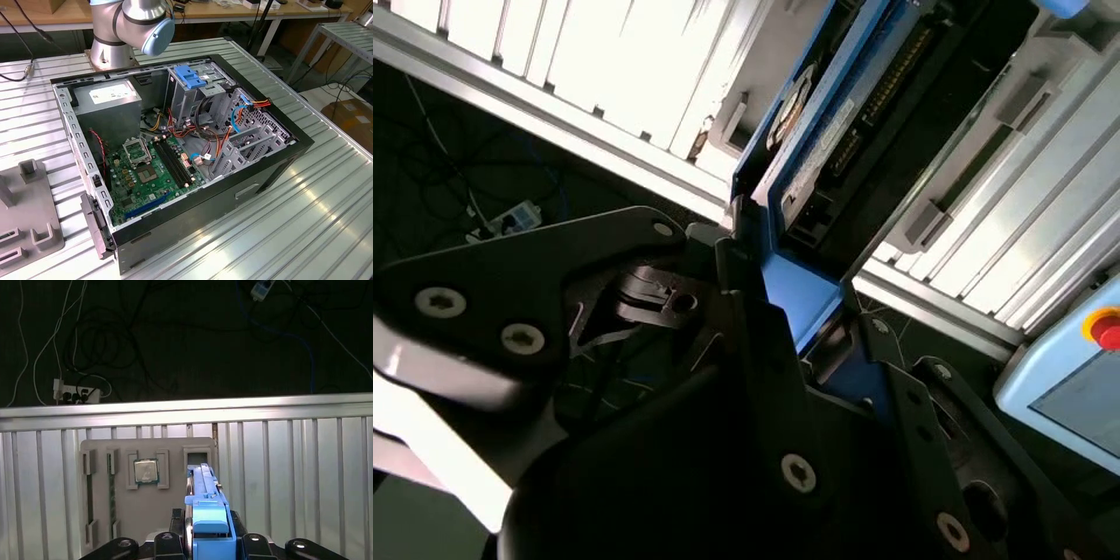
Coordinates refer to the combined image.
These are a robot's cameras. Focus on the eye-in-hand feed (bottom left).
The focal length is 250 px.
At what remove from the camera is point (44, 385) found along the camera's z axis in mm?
1231

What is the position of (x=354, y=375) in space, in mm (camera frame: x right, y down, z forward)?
(855, -227, 1232)

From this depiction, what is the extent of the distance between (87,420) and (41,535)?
198 mm

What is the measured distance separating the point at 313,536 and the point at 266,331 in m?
1.07

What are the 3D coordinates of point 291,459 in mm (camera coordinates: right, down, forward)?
(168, 63, 388)

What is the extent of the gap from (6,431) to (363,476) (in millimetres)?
577

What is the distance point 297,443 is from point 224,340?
37.22 inches

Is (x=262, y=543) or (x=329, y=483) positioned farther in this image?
(x=329, y=483)

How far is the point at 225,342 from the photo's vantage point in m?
1.23

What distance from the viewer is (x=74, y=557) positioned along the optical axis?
38.2 centimetres

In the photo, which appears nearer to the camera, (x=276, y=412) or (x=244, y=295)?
(x=276, y=412)

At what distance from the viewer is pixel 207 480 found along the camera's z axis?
18.6 centimetres

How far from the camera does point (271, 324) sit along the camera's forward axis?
1.23 meters

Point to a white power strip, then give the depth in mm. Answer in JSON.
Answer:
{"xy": [86, 389], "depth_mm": 1211}

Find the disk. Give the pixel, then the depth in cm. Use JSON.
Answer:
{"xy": [202, 487], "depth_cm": 17.6}

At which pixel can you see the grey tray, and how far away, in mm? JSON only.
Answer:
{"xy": [150, 515], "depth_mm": 379}

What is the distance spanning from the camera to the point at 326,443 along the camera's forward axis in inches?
15.27

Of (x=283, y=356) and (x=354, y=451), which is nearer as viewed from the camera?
(x=354, y=451)

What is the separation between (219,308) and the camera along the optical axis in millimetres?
1227

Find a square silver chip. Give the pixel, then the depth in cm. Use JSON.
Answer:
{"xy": [145, 471], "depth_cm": 36.8}

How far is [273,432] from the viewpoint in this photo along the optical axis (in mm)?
388
